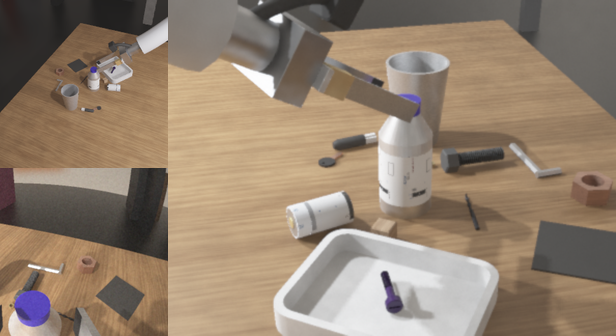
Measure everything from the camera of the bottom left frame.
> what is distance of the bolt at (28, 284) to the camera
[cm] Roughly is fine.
Maybe 25 centimetres.
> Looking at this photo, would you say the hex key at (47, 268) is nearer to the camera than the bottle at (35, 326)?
Nope.
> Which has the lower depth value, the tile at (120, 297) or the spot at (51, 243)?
The tile at (120, 297).
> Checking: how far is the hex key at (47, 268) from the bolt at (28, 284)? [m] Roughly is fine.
Around 0.07 metres, point to point.
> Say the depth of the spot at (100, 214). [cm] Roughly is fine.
250 centimetres or so.
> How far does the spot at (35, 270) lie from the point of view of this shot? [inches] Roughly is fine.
12 inches, roughly.
